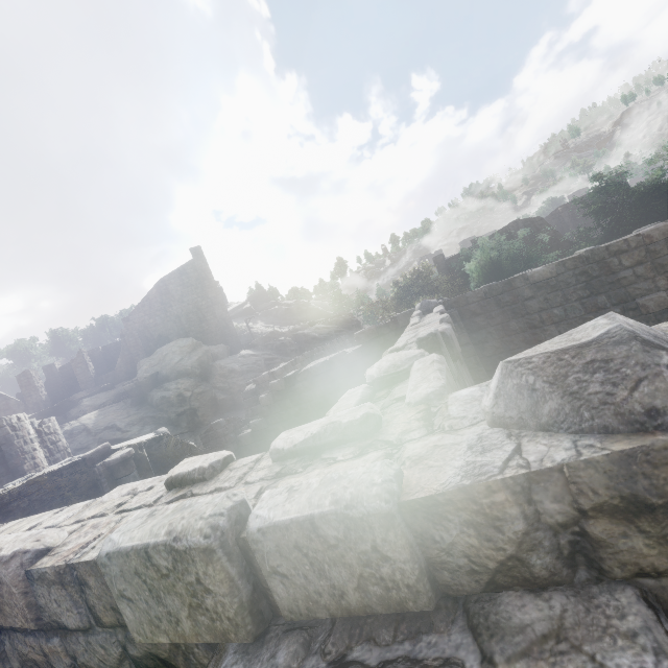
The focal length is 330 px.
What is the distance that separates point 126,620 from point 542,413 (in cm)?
168

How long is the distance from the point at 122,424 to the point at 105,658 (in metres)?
29.8

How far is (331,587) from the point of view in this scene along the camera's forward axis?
100cm

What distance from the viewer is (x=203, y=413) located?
28.1 metres

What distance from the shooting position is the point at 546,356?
0.98 metres

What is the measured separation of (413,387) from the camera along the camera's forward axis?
1722 mm

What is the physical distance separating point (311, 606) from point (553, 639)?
66cm

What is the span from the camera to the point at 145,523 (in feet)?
4.30

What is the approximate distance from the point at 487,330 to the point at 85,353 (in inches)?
1536

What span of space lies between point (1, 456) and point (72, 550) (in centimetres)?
1631

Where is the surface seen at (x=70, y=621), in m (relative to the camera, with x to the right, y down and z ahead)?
(-1.24, 1.35, 1.57)

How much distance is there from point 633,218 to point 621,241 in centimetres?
2496

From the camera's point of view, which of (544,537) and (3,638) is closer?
(544,537)

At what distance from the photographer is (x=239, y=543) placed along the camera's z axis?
44.8 inches

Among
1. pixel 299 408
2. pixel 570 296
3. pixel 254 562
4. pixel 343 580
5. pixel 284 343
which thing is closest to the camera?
pixel 343 580

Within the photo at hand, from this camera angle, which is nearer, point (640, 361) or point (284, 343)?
point (640, 361)

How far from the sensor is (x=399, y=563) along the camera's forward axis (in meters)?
0.92

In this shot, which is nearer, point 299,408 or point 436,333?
point 436,333

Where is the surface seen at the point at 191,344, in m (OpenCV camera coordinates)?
(-13.58, 1.04, 31.84)

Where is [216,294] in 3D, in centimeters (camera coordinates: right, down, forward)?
(-1337, -446, 3803)

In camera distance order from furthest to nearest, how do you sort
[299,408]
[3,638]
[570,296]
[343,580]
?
[299,408], [570,296], [3,638], [343,580]

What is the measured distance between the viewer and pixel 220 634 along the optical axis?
112 cm

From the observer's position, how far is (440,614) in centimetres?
90
